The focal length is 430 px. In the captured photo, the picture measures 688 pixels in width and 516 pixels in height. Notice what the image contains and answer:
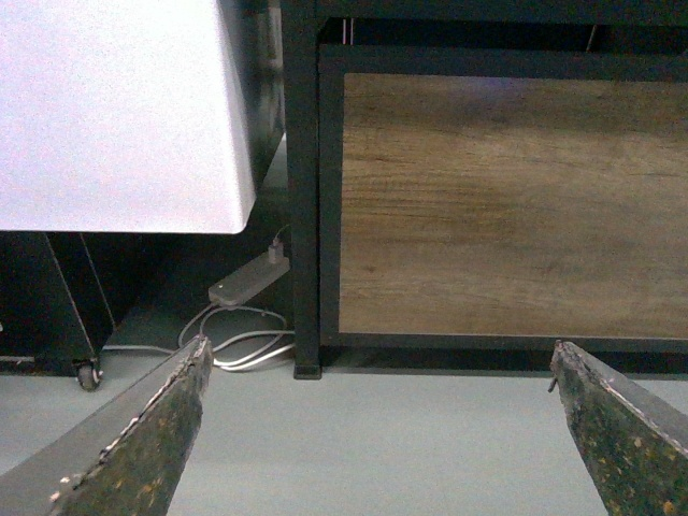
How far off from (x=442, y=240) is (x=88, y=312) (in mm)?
600

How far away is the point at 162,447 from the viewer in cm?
7.9

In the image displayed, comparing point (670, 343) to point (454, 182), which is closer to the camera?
point (454, 182)

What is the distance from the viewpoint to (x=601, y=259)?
59.9 centimetres

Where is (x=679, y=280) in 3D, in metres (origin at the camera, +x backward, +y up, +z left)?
(-0.618, -0.026, -0.490)

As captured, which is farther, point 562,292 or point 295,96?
point 562,292

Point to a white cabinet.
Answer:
(119, 109)

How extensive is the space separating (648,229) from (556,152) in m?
0.19

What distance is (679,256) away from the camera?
1.955 ft

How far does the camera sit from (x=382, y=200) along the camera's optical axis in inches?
21.88

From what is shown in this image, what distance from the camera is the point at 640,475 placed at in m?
0.07

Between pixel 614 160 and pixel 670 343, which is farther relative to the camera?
pixel 670 343

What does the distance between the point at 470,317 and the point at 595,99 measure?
34.0cm

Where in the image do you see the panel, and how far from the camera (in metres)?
(506, 204), 0.552 metres

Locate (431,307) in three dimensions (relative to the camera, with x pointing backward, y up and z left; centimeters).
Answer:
(-65.9, -7.0, -13.6)

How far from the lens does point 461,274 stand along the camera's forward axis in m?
0.62

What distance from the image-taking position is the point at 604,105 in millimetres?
482

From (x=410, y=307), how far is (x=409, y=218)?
6.24 inches

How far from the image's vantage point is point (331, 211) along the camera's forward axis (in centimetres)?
56.7
